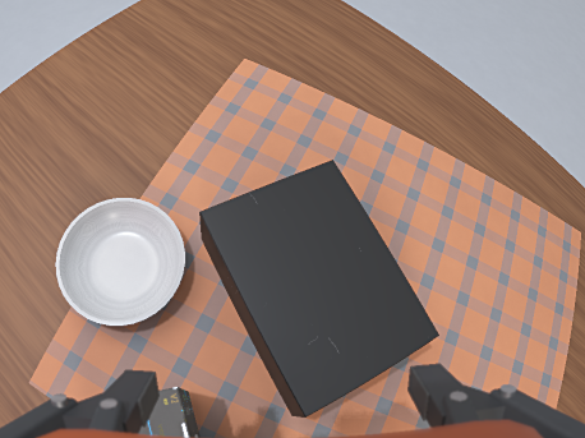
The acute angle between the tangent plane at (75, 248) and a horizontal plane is 46°.
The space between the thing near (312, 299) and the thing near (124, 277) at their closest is 1.6 cm.
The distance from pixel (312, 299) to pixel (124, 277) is 14.6 cm.
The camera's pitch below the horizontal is 63°.
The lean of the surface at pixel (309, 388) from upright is 90°.
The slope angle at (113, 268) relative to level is 0°.
